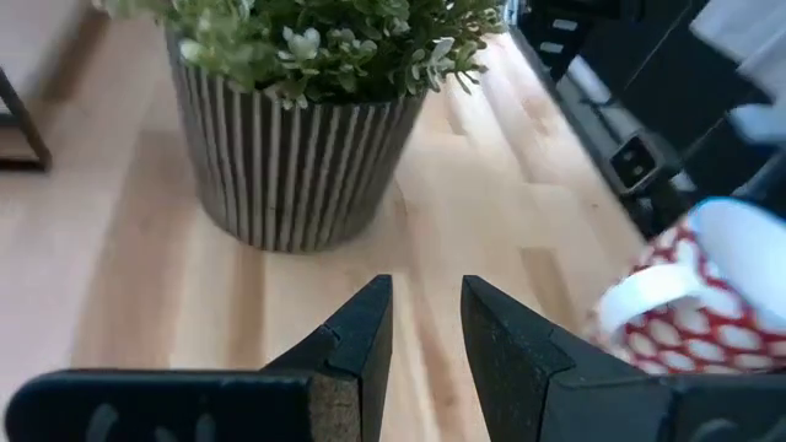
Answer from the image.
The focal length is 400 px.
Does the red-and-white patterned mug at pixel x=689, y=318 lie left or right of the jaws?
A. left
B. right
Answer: B
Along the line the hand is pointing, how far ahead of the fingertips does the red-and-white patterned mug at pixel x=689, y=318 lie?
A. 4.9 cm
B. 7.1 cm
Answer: B
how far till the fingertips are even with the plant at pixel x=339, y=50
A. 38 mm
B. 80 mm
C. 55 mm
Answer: C
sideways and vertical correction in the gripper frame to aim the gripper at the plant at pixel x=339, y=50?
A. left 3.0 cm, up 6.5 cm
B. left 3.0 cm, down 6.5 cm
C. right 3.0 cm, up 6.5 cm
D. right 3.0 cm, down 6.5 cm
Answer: A
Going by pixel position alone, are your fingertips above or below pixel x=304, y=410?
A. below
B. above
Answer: B
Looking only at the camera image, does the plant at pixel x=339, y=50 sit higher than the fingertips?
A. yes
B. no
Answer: A
